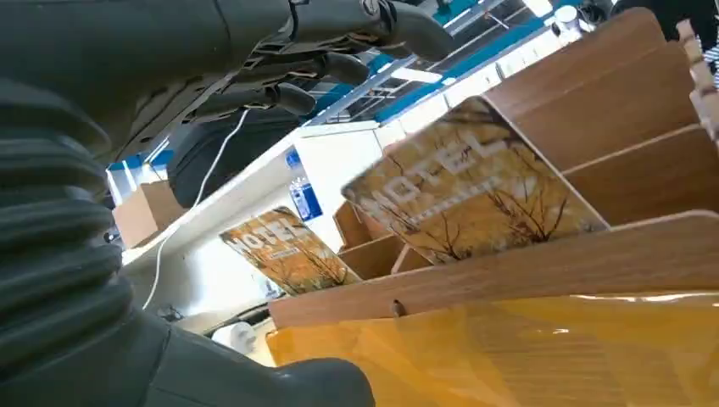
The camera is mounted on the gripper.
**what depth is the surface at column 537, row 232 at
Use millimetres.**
88 millimetres.

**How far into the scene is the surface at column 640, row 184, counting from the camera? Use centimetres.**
9.7 centimetres.

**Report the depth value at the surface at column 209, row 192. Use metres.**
0.685 metres.

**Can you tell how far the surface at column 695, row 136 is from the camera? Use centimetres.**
8.7 centimetres.

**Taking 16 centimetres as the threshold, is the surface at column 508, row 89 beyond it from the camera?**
Yes.

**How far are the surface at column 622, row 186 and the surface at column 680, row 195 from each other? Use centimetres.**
1.3 centimetres.

